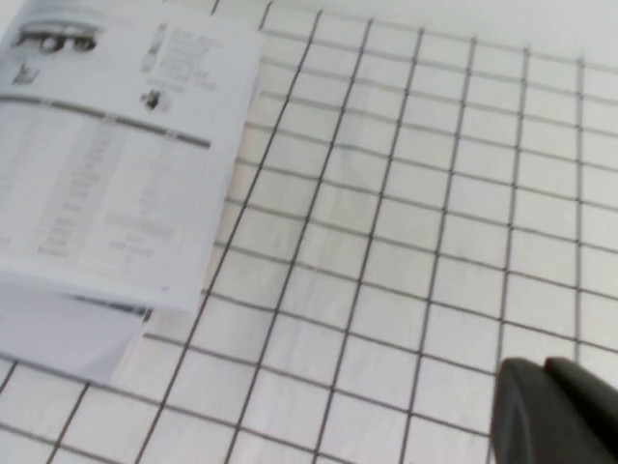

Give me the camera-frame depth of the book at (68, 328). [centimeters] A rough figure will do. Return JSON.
{"estimate_cm": 37}
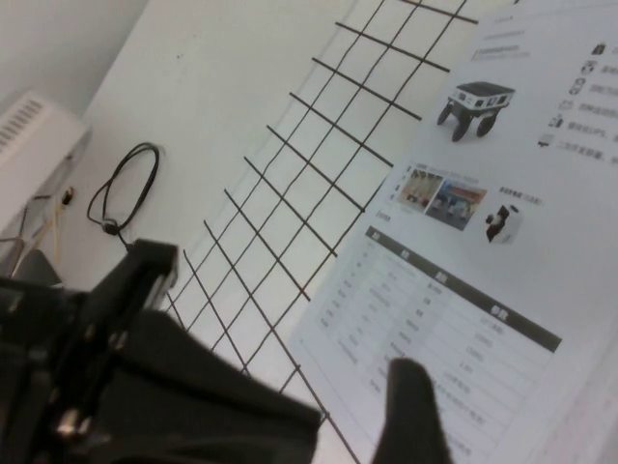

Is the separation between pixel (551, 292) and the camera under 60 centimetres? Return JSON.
{"estimate": true}
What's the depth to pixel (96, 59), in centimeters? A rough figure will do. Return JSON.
{"estimate_cm": 107}
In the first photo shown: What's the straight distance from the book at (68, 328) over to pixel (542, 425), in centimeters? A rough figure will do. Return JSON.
{"estimate_cm": 34}
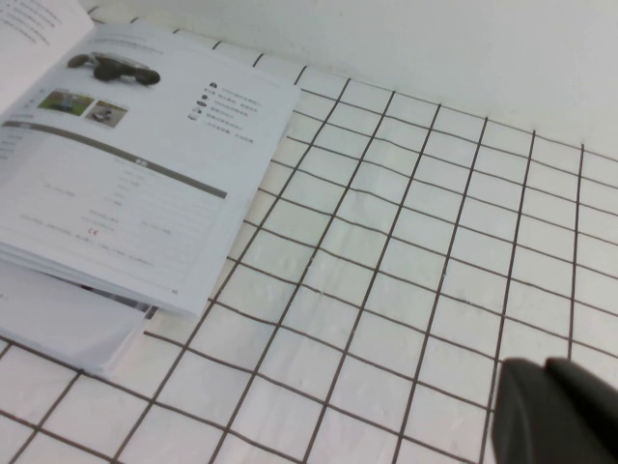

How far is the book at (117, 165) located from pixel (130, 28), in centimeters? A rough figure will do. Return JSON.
{"estimate_cm": 21}
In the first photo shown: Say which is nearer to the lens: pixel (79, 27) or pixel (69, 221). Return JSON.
{"estimate": "pixel (69, 221)"}
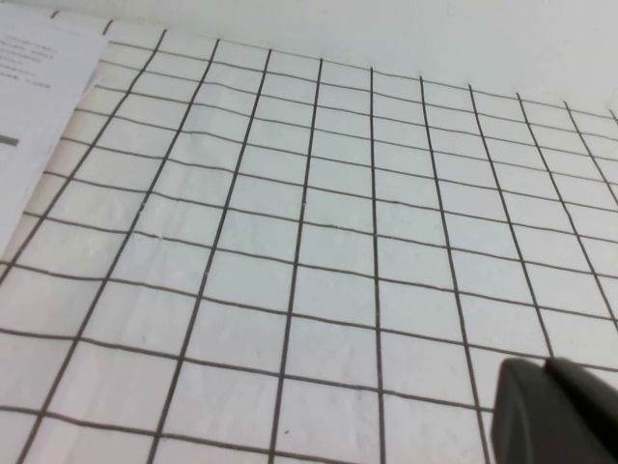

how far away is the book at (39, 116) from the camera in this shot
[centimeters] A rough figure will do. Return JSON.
{"estimate_cm": 38}
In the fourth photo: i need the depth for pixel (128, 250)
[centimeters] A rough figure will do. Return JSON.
{"estimate_cm": 33}
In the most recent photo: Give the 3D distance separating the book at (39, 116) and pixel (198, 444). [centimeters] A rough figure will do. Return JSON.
{"estimate_cm": 25}
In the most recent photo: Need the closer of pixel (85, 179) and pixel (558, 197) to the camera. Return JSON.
{"estimate": "pixel (85, 179)"}
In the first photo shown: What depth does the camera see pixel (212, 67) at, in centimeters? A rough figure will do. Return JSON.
{"estimate_cm": 49}
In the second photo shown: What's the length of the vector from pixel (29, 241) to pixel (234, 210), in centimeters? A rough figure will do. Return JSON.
{"estimate_cm": 57}
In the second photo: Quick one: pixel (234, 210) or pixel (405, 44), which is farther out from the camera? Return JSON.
{"estimate": "pixel (234, 210)"}
